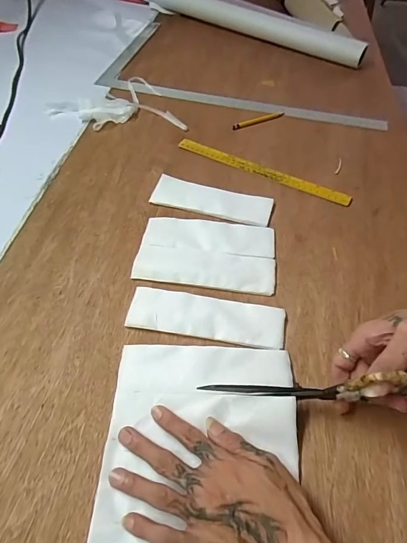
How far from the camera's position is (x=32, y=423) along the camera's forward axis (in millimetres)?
352

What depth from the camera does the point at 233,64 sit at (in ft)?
2.730

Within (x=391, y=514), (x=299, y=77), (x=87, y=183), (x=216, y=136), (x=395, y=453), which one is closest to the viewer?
(x=391, y=514)

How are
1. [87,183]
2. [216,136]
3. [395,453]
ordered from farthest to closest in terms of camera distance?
1. [216,136]
2. [87,183]
3. [395,453]

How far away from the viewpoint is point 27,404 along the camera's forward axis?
362mm

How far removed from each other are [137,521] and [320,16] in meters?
1.289

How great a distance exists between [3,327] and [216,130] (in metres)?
0.492

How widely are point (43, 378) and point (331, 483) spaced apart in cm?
30.8

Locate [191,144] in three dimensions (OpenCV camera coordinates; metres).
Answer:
(-0.021, -0.226, 0.628)

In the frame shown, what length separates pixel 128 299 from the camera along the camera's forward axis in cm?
44.1

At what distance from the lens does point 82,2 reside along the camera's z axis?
1152mm

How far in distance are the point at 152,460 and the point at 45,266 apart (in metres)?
0.287

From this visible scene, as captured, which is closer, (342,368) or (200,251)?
(342,368)

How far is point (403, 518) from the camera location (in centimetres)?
31.0

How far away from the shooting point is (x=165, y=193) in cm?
54.4

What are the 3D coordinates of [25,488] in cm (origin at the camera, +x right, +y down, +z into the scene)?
(-16.2, 19.7, 31.9)

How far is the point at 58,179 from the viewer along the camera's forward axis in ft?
1.883

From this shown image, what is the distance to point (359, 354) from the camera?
0.345 m

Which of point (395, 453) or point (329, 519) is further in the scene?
point (395, 453)

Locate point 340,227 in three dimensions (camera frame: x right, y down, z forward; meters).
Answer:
(0.204, -0.065, 0.522)

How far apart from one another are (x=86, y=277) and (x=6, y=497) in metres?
0.245

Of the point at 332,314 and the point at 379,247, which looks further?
the point at 379,247

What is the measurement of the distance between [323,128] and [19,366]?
0.652 meters
